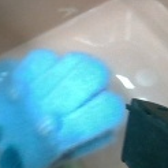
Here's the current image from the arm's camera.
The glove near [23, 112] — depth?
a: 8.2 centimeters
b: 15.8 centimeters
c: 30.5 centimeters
b: 15.8 centimeters
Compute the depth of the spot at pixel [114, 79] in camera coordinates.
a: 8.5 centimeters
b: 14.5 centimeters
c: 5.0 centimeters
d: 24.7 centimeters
d: 24.7 centimeters
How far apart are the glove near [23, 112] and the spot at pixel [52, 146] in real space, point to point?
2.5 centimeters
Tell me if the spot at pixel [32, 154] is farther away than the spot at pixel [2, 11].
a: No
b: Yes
a: No
